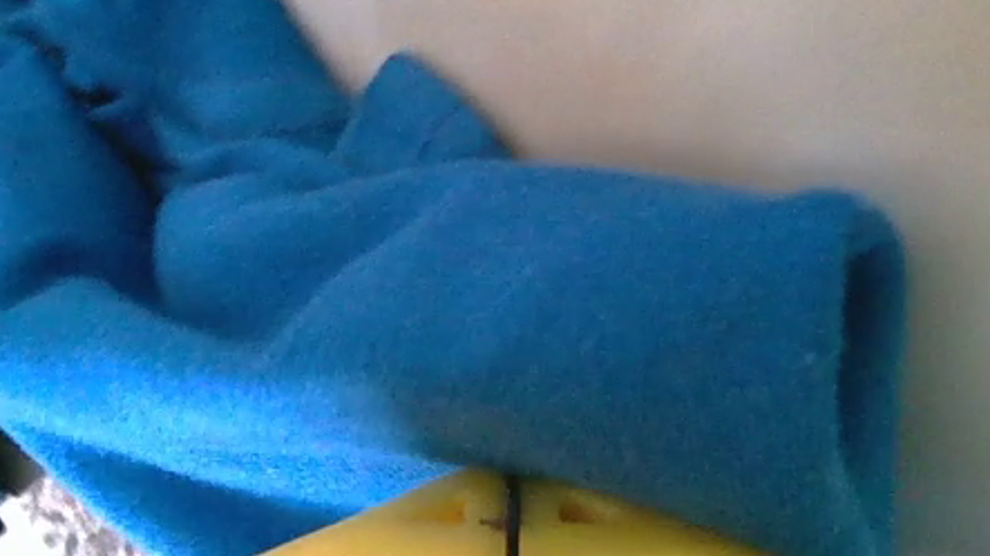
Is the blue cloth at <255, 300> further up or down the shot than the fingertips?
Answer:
The blue cloth at <255, 300> is further up in the shot.
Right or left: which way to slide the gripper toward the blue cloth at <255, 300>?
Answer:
Hmm, left.
